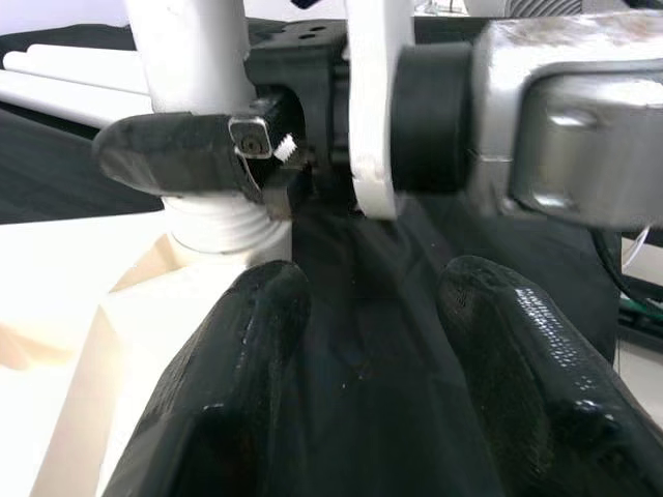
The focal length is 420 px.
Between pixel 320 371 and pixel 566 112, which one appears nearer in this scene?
pixel 566 112

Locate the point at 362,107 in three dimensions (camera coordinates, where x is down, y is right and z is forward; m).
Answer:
(-0.034, 0.007, 0.103)

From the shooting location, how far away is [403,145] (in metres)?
0.106

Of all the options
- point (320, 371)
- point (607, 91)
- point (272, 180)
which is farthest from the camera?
point (320, 371)

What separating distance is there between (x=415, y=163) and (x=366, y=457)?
115 mm

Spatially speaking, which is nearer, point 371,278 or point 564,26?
point 564,26

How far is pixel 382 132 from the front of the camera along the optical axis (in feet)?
0.341

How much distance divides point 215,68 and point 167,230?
63 mm

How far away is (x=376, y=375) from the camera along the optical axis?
188mm

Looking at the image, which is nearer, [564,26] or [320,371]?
[564,26]

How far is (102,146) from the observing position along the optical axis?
13.4 cm

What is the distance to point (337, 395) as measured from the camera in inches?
7.14

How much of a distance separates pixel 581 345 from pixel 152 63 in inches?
5.54

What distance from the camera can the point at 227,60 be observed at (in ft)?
0.439

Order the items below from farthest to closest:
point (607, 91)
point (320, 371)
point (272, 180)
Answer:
1. point (320, 371)
2. point (272, 180)
3. point (607, 91)

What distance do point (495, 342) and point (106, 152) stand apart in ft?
0.417

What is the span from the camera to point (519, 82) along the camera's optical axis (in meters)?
0.092

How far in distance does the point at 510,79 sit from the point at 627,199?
3.6cm

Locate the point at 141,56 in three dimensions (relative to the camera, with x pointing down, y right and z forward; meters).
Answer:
(-0.063, -0.064, 0.139)

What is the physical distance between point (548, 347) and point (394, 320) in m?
0.150

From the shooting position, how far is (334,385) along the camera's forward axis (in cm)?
18.4

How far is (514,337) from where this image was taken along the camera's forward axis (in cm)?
6.6

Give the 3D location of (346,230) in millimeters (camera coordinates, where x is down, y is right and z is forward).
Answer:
(-10, 7, 257)
